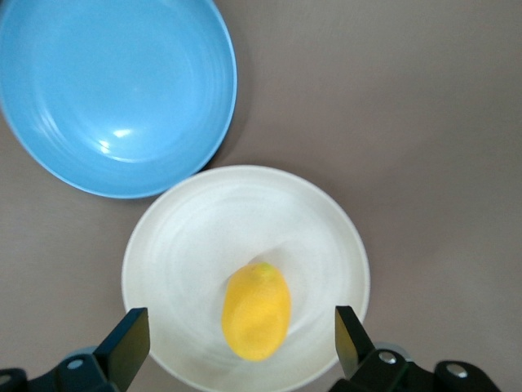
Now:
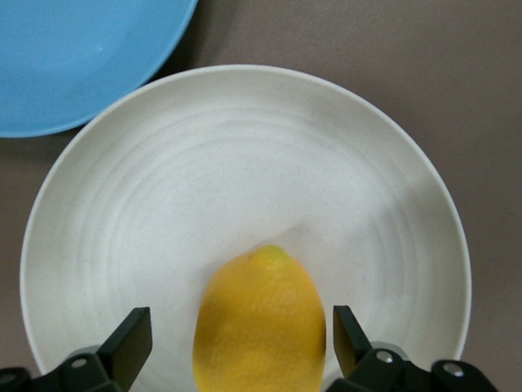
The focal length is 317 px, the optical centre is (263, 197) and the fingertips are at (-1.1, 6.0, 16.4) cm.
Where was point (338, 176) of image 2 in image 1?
[303, 221]
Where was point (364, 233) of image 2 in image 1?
[316, 254]
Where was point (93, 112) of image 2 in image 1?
[165, 186]
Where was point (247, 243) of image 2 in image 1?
[249, 256]
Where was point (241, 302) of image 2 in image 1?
[248, 292]
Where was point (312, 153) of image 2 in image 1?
[288, 207]
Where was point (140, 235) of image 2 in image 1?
[186, 250]
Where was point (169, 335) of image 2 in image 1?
[201, 307]
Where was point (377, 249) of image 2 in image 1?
[323, 262]
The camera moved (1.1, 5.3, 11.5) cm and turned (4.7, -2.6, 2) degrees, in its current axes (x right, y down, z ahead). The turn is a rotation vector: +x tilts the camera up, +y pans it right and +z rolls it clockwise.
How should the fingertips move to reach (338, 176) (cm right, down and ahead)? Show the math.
In image 1: (303, 221)
Lens distortion: small
With the camera's turn undone = (303, 221) rotated by (-4.7, 2.6, -2) degrees = (319, 246)
Disparity in y = 246 − 176 = 70 px
Pixels from centre = 246 − 197 = 49 px
Depth = (focal length × move down − pixels from centre × move ahead) / disparity = (317 × 5.3 − 49 × 11.5) / 70 = (1680.1 − 563.5) / 70 = 1116.6 / 70 = 16.0 cm
Right of the camera = (x − centre x) × depth / focal length = (338 − 263) × 16.0 / 317 = 3.8 cm
Down from the camera = (y − centre y) × depth / focal length = (176 − 197) × 16.0 / 317 = -1.1 cm
Offset = (right, down, depth) − fingertips = (3.8, -1.1, 16.0) − (-1.1, 6.0, 16.4) = (4.9, -7.1, -0.4) cm
Between the fingers? no
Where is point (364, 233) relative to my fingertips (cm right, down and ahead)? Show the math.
In image 1: (316, 254)
Lens distortion: small
With the camera's turn undone = (316, 254) rotated by (-4.7, 2.6, -2) degrees = (335, 280)
Disparity in y = 280 − 233 = 47 px
Pixels from centre = 280 − 197 = 83 px
Depth = (focal length × move down − pixels from centre × move ahead) / disparity = (317 × 5.3 − 83 × 11.5) / 47 = (1680.1 − 954.5) / 47 = 725.6 / 47 = 15.4 cm
Right of the camera = (x − centre x) × depth / focal length = (364 − 263) × 15.4 / 317 = 4.9 cm
Down from the camera = (y − centre y) × depth / focal length = (233 − 197) × 15.4 / 317 = 1.7 cm
Offset = (right, down, depth) − fingertips = (4.9, 1.7, 15.4) − (-1.1, 6.0, 16.4) = (6.0, -4.3, -1.0) cm
Between the fingers? no
